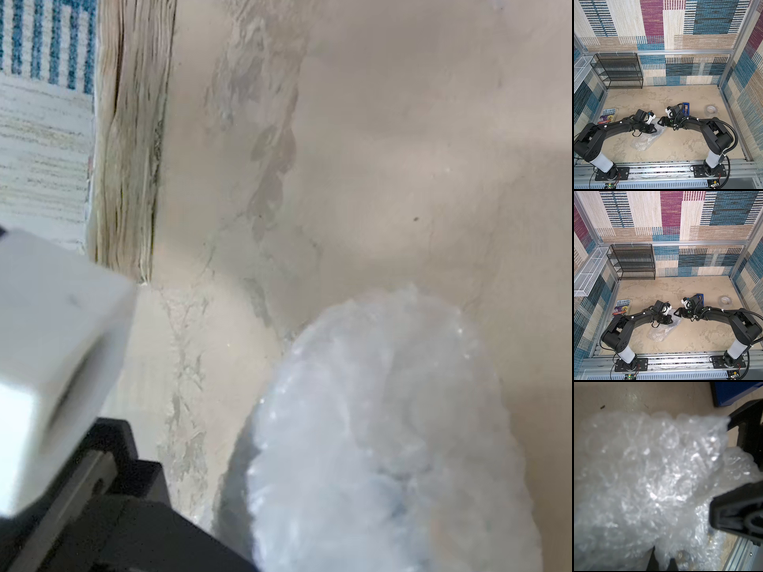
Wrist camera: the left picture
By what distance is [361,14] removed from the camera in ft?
0.741

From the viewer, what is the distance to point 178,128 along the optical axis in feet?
1.359

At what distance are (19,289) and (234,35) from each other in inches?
10.51

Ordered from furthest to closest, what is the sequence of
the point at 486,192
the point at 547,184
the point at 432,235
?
1. the point at 432,235
2. the point at 486,192
3. the point at 547,184

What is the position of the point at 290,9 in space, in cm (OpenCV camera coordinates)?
(0.7, -12.1, 27.9)

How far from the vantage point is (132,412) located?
1.638 ft

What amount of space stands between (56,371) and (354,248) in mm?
143

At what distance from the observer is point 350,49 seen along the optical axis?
0.231 m

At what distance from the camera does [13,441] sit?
0.093 meters

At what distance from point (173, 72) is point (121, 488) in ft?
1.026

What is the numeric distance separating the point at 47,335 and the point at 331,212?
0.155 m

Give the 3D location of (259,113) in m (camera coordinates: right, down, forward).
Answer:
(-0.008, -0.082, 0.305)

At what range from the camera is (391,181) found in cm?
20.2

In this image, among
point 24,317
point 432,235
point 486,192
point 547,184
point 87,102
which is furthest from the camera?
point 87,102

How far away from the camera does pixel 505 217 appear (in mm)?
151

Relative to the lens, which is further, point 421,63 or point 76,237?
point 76,237

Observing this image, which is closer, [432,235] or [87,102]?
[432,235]

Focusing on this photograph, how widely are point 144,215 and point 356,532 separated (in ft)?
1.215

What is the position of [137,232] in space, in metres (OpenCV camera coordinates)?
(-0.099, -0.034, 0.454)

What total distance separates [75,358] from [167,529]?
0.072 meters

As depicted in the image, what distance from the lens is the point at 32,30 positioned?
617mm

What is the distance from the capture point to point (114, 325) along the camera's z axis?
11.2 centimetres
